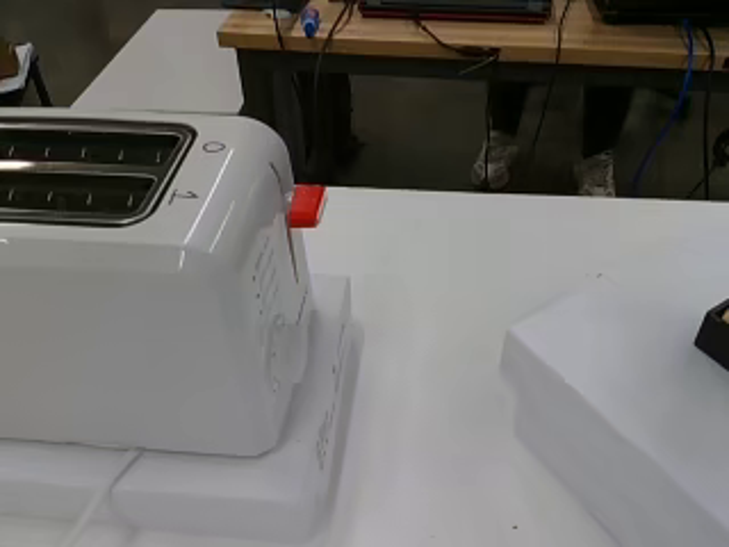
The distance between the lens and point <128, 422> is 43.2 centimeters.
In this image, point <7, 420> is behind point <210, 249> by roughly 8.6 centimeters.
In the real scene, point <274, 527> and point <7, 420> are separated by 18.4 centimeters, point to point.
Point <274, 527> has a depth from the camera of 44.7 centimeters.
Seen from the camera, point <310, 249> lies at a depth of 68.2 centimeters.
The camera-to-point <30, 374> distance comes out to 41.4 centimeters.
